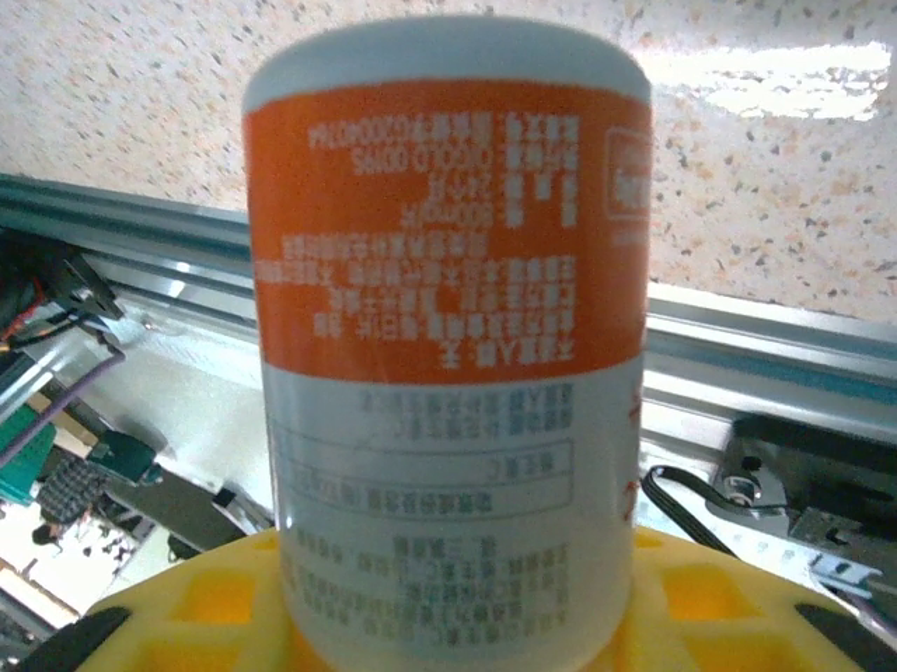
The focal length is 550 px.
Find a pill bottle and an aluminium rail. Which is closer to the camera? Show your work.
Pill bottle: pixel (449, 352), depth ≈ 5.1 cm
Aluminium rail: pixel (128, 226), depth ≈ 32.0 cm
Comparison: 5.1 < 32.0
Closer to the camera: pill bottle
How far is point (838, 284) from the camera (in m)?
0.145
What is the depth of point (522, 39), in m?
0.049
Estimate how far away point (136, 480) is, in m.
0.792
